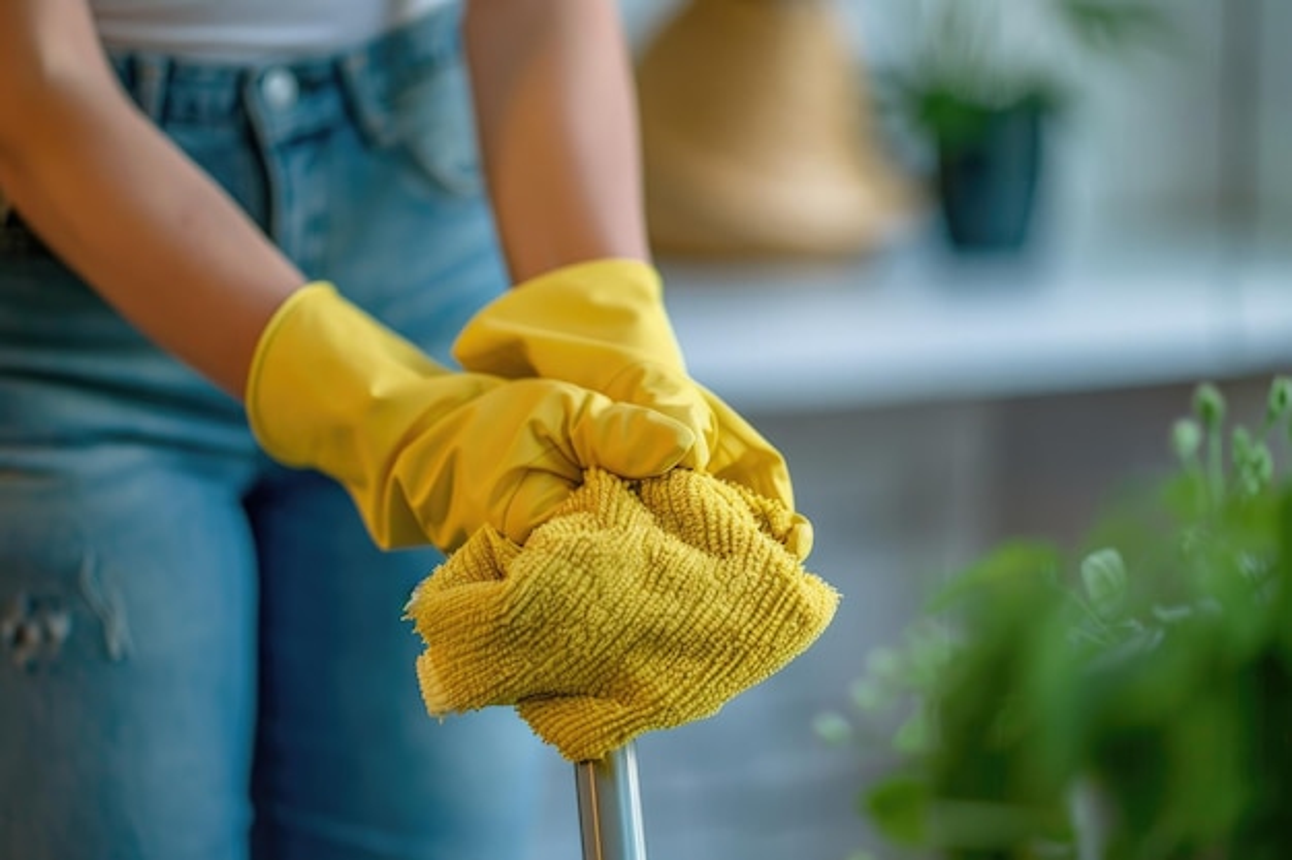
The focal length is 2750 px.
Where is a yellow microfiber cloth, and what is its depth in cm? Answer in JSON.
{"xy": [622, 609], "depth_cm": 118.2}
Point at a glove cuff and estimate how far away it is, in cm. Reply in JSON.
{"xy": [572, 322], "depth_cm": 135.9}
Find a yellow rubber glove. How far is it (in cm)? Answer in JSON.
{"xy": [436, 427], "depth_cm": 130.5}
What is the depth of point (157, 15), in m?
1.488
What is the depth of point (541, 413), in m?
1.253
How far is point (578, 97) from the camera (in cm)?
147.3
